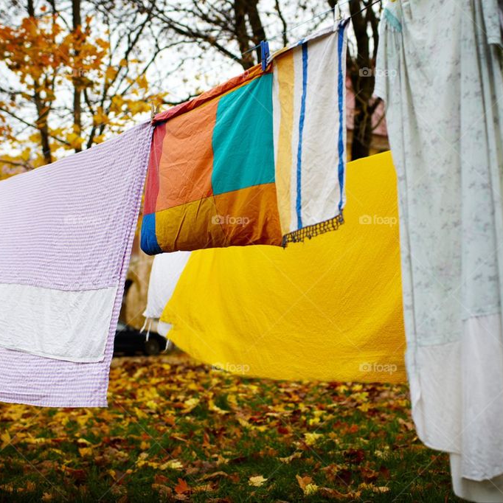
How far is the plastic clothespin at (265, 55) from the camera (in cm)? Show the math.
Opposite edges: (264, 40), (266, 70)
True size ≈ 12.7 cm
Apparent size = √((266 − 264)² + (70 − 40)²) = 30 px
Focal length ≈ 520 px
Depth = focal length × true size / apparent size = 520 × 12.7 / 30 = 220.1 cm
